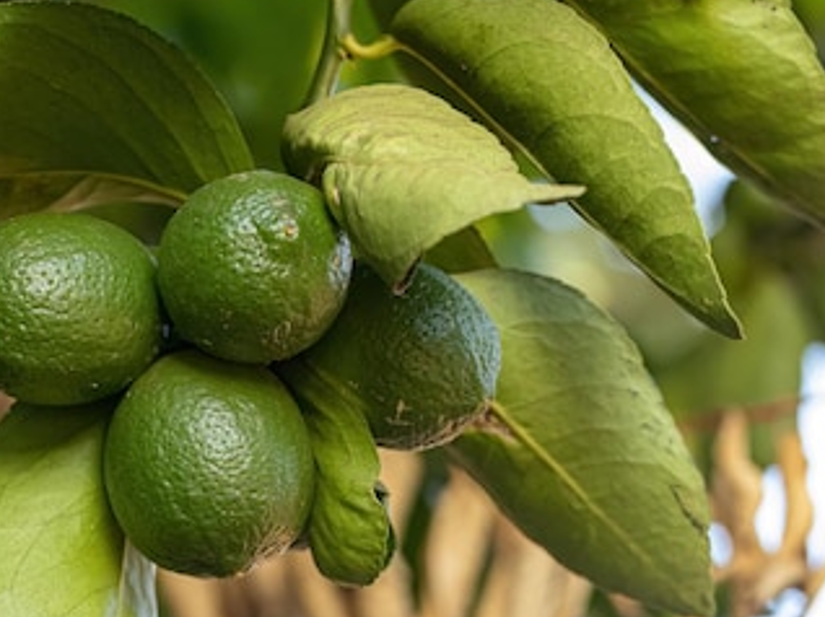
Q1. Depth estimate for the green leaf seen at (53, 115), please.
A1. 566 millimetres

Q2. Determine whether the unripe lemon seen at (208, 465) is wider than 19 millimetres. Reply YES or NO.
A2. YES

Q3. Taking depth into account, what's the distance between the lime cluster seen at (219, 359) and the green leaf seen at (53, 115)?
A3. 63 millimetres

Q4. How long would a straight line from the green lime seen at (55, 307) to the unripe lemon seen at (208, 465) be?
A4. 44 millimetres

